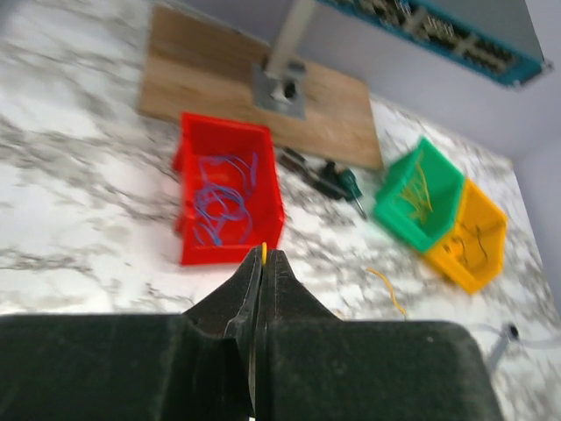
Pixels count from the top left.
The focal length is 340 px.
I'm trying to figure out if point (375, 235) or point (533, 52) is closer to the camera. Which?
Between point (375, 235) and point (533, 52), the one closer to the camera is point (533, 52).
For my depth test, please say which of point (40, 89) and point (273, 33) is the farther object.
Of point (40, 89) and point (273, 33), the more distant from the viewpoint is point (273, 33).
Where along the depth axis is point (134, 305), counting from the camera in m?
Point (134, 305) sits 0.380 m from the camera.
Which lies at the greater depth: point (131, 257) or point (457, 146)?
Comparing point (131, 257) with point (457, 146), the object at greater depth is point (457, 146).
